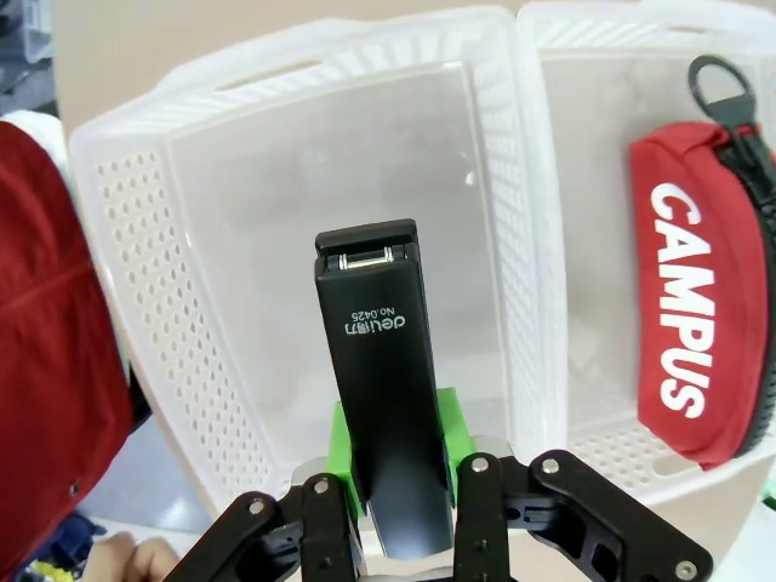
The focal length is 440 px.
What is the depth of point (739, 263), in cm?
16.5
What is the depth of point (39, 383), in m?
0.260
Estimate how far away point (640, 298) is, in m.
0.249
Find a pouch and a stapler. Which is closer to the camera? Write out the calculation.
Pouch: pixel (691, 329), depth ≈ 22.0 cm
Stapler: pixel (380, 377), depth ≈ 11.5 cm
Compare the depths: 11.5 < 22.0
Closer to the camera: stapler
